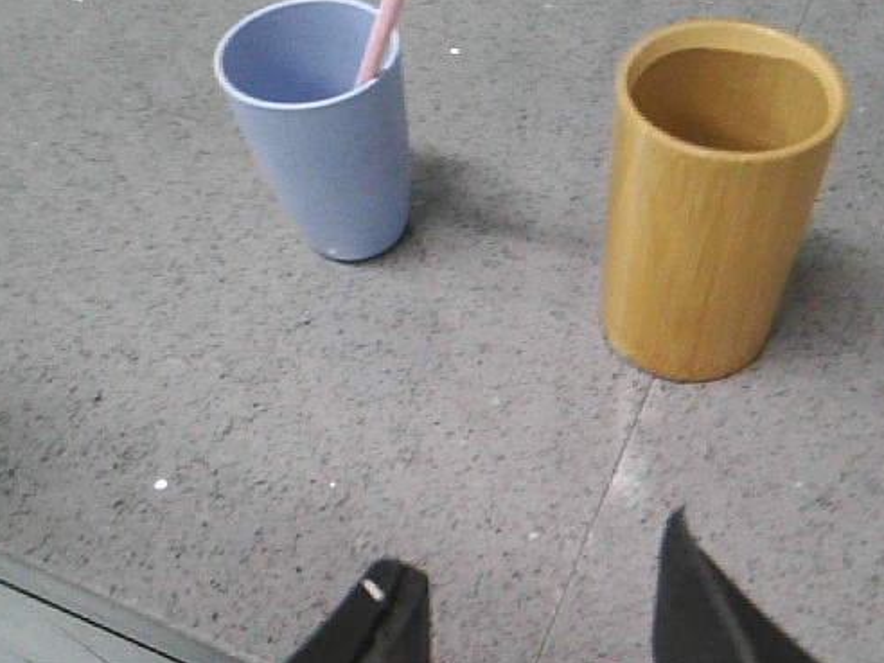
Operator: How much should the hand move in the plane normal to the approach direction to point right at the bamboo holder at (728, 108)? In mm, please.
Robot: 79 mm to the right / 46 mm up
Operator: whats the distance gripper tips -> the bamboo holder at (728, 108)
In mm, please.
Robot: 294 mm
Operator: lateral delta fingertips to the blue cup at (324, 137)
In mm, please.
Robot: 88 mm to the left
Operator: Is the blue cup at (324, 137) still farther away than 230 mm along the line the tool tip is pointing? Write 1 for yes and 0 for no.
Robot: 1
